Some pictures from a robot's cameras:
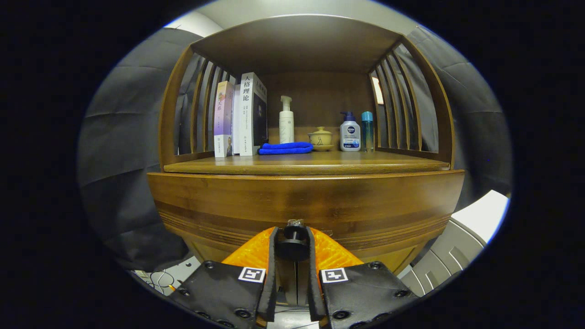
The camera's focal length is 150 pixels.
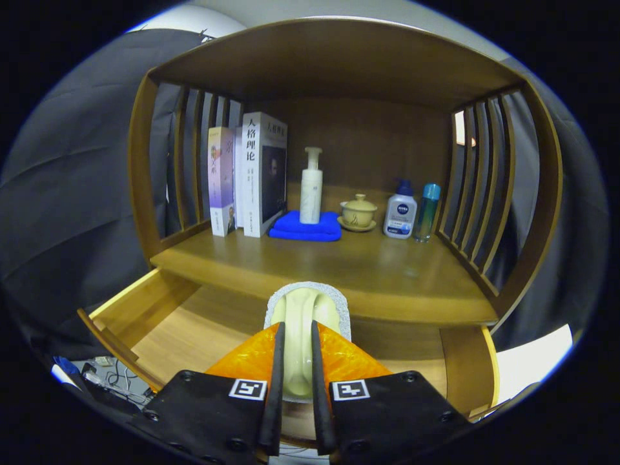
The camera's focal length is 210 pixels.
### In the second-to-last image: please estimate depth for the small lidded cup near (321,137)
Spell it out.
forty-three centimetres

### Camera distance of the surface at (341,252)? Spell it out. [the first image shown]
ten centimetres

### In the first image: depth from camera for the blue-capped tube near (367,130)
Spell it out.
forty-one centimetres

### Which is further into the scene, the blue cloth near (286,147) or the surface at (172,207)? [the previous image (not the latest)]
the blue cloth near (286,147)

